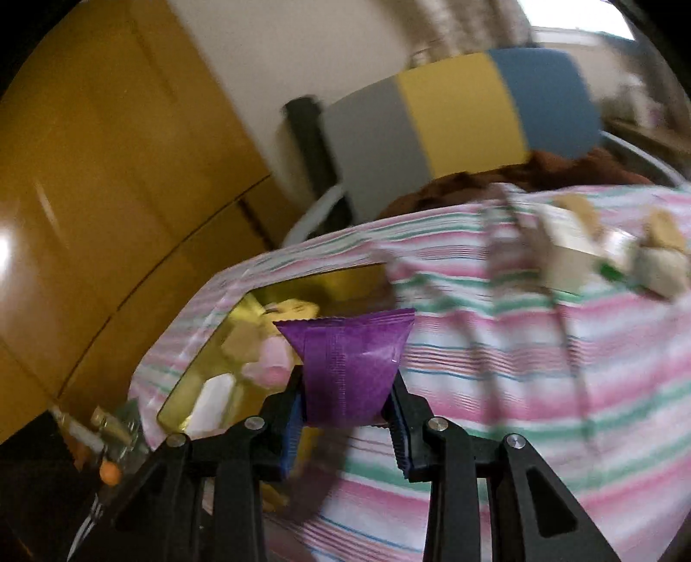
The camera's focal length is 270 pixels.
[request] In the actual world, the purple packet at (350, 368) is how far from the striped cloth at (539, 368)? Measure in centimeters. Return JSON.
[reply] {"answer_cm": 17.6}
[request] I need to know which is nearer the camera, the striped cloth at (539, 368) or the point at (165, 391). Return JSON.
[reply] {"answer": "striped cloth at (539, 368)"}
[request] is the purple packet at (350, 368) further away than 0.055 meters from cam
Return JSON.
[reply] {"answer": true}
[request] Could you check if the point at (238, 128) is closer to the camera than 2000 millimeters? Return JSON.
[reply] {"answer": true}
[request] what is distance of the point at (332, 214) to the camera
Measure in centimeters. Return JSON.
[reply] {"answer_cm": 112.9}
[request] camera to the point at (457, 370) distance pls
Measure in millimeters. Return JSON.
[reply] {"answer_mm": 210}
